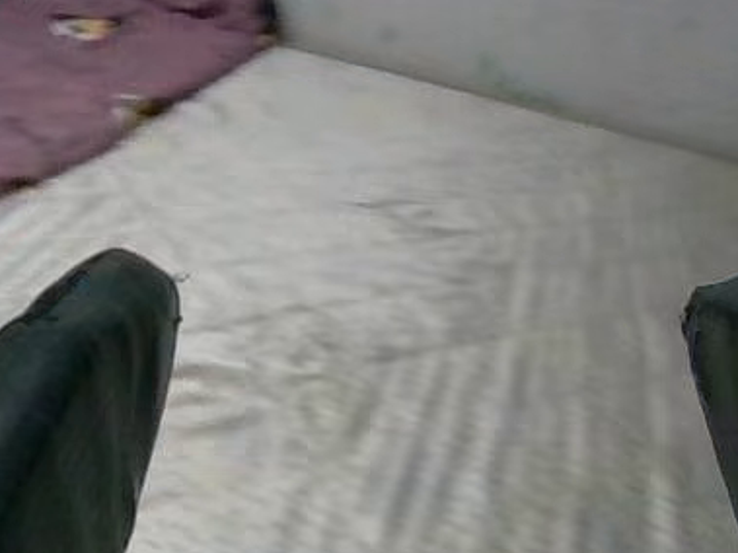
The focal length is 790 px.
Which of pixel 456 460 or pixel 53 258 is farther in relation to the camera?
pixel 53 258

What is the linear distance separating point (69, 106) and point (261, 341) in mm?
489

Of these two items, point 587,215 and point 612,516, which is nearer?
point 612,516

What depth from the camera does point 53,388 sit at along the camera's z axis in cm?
6.8

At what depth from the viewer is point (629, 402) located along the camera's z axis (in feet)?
2.350

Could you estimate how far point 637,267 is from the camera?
0.937 m

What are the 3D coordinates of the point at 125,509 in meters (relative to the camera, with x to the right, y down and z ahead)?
(-0.026, 0.025, 0.086)

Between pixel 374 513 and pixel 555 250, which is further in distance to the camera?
pixel 555 250

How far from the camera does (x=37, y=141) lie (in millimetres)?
909

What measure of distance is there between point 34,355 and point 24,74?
1.115m

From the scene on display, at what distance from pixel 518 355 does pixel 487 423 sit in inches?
4.27

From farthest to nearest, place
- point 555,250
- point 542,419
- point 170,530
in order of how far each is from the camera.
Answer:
point 555,250 > point 542,419 > point 170,530

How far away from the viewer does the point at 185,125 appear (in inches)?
42.11

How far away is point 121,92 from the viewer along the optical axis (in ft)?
3.467

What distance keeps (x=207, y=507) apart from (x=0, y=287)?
0.317 meters

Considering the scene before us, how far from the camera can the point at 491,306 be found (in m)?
0.811

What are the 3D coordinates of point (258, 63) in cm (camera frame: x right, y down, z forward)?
(-18.8, -36.0, 132.9)

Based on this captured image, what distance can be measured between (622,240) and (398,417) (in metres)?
0.478

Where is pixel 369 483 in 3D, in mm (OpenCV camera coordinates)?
(0, 152, 582)

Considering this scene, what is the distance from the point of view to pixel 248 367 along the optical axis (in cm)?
67.0

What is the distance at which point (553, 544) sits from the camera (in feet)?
1.848

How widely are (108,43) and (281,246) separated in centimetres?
57.9

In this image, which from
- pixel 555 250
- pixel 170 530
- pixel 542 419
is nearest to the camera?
pixel 170 530
